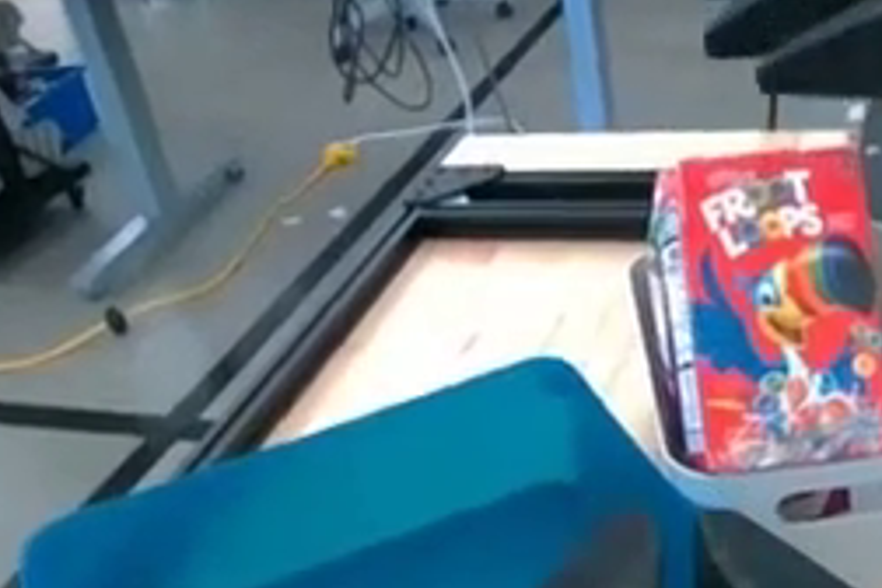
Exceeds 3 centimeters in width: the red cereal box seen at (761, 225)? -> Yep
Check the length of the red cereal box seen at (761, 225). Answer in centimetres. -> 11.7
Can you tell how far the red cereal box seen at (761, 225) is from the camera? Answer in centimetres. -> 43.0
